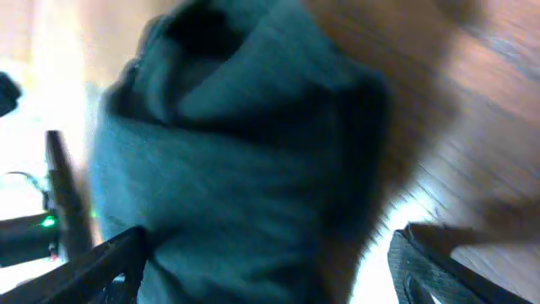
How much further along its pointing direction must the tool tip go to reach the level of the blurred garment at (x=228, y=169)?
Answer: 0.7cm
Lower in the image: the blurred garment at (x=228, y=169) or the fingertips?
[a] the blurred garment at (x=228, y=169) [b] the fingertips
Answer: b
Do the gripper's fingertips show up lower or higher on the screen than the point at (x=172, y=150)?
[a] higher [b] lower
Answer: b
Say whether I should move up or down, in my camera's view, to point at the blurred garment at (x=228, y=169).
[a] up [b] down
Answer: a
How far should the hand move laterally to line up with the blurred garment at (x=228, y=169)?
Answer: Left: 1.3cm
